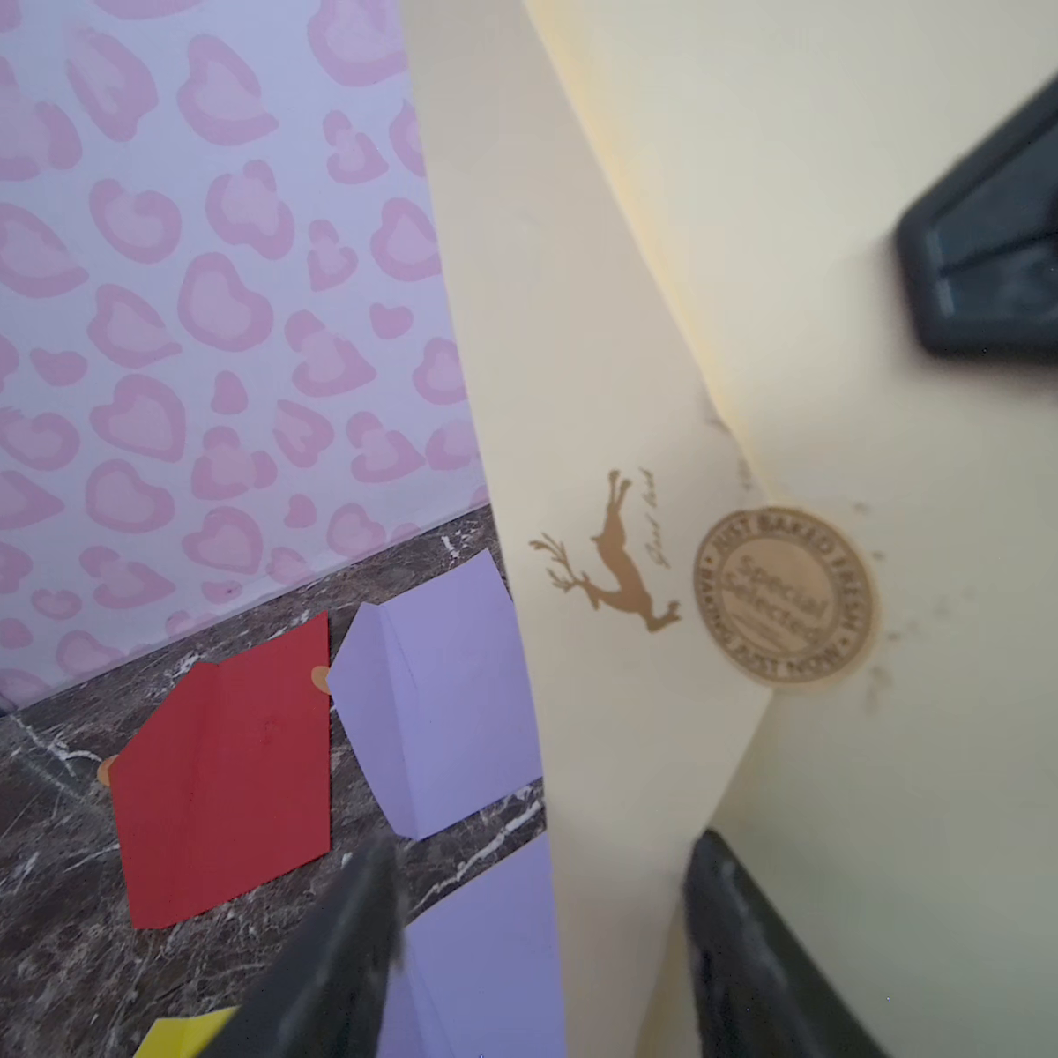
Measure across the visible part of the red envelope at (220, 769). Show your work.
True span ≈ 16.3 cm
Edges: (111, 772), (328, 768)
Apparent span = √((328 - 111)² + (772 - 768)²) = 217 px
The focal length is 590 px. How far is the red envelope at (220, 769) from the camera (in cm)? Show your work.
Depth = focal length × true span / apparent span = 590 × 16.3 / 217 = 44.3 cm
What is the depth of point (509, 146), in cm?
9.3
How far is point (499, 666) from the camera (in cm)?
44.6
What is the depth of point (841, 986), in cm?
7.8
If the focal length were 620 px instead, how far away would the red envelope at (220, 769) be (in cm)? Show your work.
Depth = focal length × true span / apparent span = 620 × 16.3 / 217 = 46.6 cm
